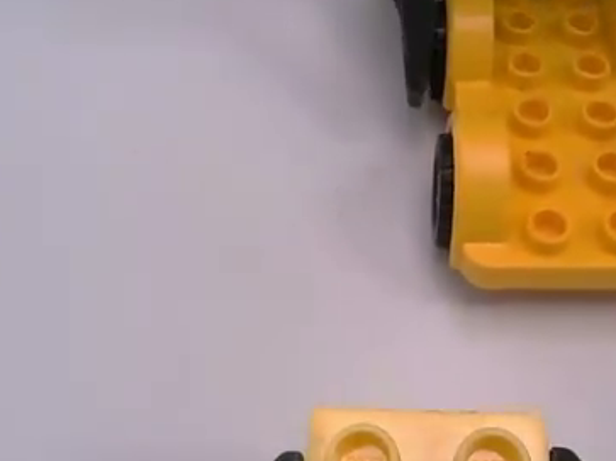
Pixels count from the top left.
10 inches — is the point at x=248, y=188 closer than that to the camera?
Yes
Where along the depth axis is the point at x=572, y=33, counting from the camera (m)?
~0.159 metres
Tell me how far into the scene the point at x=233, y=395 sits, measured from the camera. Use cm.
~14.3 centimetres
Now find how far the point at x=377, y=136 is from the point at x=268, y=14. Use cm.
~6.1 centimetres
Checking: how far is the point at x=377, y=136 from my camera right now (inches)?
~7.0 inches
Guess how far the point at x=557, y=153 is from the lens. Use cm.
~14.3 centimetres
